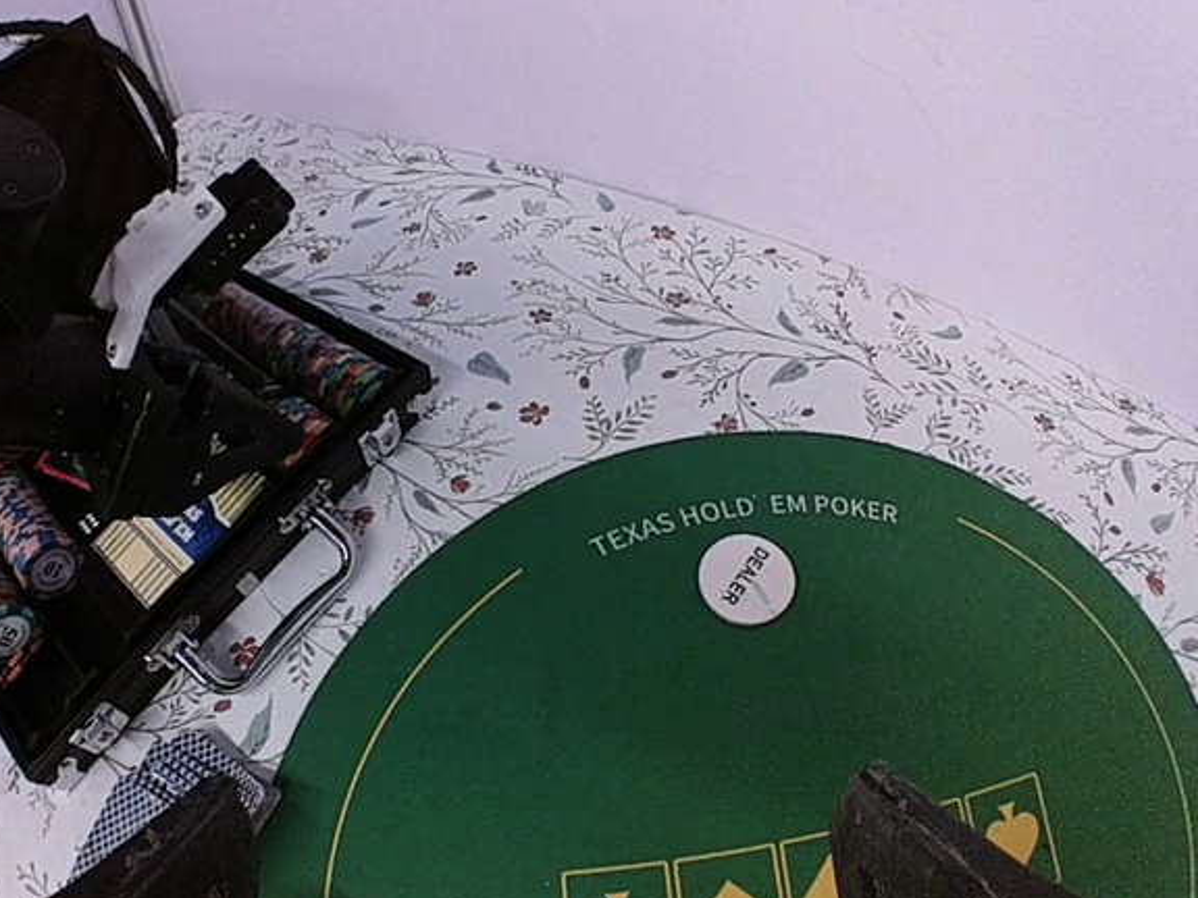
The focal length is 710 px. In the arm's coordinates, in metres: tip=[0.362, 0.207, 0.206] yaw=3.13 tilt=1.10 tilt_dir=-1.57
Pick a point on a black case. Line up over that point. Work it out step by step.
Black case: pixel (90, 668)
Going straight down, the gripper lands at: (568, 888)
Error right in the picture ≈ -0.229 m
Error up in the picture ≈ 0.085 m
Picture right, in the arm's axes = (cos(yaw), sin(yaw)) = (cos(3.13), sin(3.13)) = (-1.000, 0.012)
Picture up, in the arm's axes = (-sin(yaw), cos(yaw)) = (-0.012, -1.000)
Move = error right · picture right + error up · picture up = -0.229 · (-1.000, 0.012) + 0.085 · (-0.012, -1.000) = (0.228, -0.088) m
Goal = tip + move = (0.362, 0.207) + (0.228, -0.088) = (0.590, 0.119) m
Distance to move = √(0.228² + (-0.088)²) = 0.244 m
Already lined up (within 0.02 m)? 0.244 ≥ 0.02, so no
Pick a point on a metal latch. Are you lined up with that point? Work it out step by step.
Metal latch: pixel (96, 736)
Going straight down, the gripper lands at: (568, 888)
Error right in the picture ≈ -0.215 m
Error up in the picture ≈ 0.051 m
Picture right, in the arm's axes = (cos(yaw), sin(yaw)) = (cos(3.13), sin(3.13)) = (-1.000, 0.012)
Picture up, in the arm's axes = (-sin(yaw), cos(yaw)) = (-0.012, -1.000)
Move = error right · picture right + error up · picture up = -0.215 · (-1.000, 0.012) + 0.051 · (-0.012, -1.000) = (0.214, -0.054) m
Goal = tip + move = (0.362, 0.207) + (0.214, -0.054) = (0.576, 0.153) m
Distance to move = √(0.214² + (-0.054)²) = 0.221 m
Lined up (within 0.02 m)? 0.221 ≥ 0.02, so no
